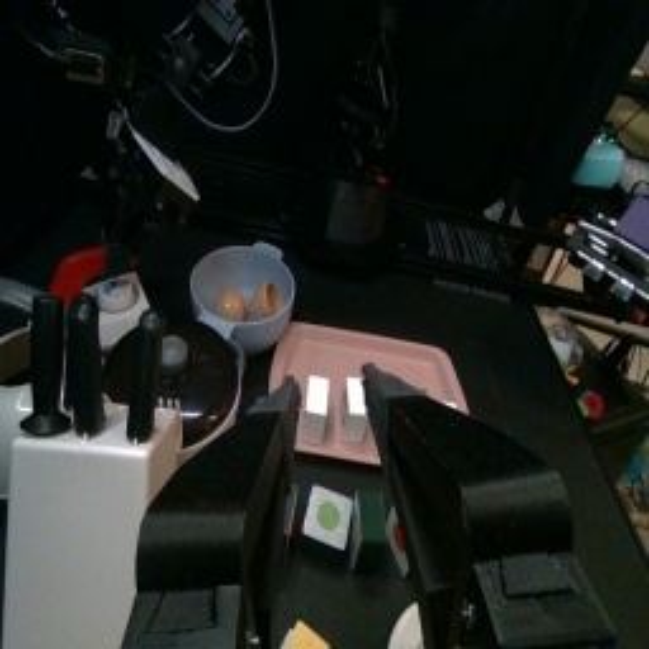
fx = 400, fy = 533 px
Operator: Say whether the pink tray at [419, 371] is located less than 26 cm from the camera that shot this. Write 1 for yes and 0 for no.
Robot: 0
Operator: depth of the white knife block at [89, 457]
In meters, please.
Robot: 0.212 m.
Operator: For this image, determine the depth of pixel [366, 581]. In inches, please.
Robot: 12.9 in.
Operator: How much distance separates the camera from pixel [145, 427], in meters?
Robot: 0.221 m.
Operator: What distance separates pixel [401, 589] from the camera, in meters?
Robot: 0.332 m.
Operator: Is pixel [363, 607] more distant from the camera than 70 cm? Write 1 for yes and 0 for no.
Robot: 0
